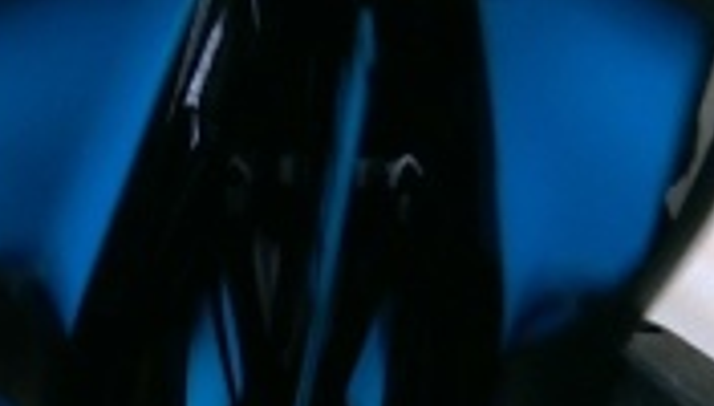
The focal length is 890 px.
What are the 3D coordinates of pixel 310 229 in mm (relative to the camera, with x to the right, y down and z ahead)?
(-4, 2, 66)

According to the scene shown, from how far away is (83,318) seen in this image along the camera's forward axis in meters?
0.068

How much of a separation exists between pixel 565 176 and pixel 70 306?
3.9cm

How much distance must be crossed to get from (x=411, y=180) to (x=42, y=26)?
2.8 centimetres

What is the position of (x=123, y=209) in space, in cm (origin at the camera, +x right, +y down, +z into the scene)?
(-1.7, 0.0, 6.4)

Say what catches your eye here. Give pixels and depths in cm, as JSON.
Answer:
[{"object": "mouse", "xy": [306, 265], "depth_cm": 6.8}]

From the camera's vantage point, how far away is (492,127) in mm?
66

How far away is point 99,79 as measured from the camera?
60mm

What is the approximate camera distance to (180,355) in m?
0.069

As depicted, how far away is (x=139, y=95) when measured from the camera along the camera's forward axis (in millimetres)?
61

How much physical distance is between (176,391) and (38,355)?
0.012 m

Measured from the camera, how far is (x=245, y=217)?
0.065 m

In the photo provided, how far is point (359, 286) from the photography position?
6.9 cm

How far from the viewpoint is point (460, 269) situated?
7.2 centimetres

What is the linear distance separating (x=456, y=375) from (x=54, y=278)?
0.035 metres
